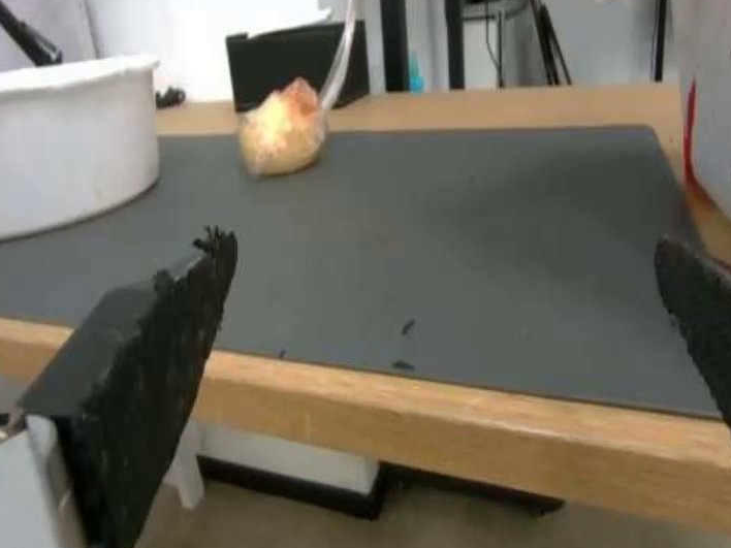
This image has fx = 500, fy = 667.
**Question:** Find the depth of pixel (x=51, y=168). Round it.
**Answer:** 18 in

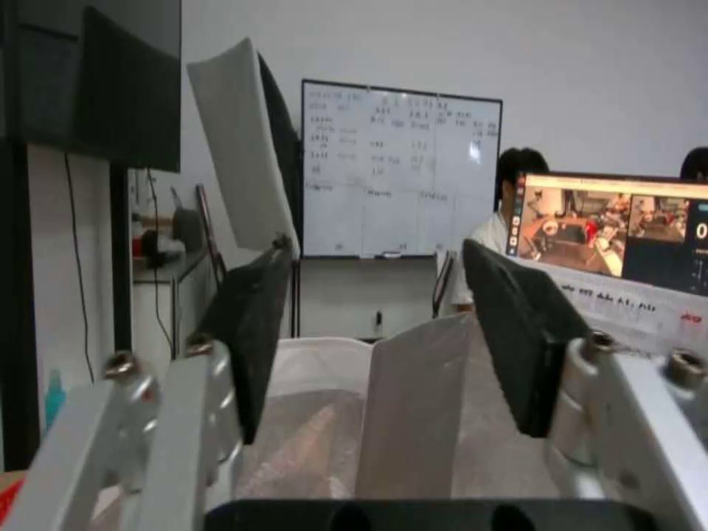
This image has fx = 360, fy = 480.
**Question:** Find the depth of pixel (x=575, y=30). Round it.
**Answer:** 122 in

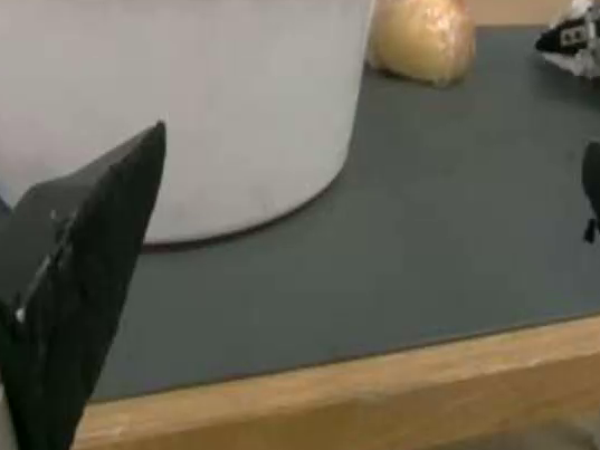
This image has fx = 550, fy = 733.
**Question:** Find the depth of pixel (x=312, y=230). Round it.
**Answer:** 11 in

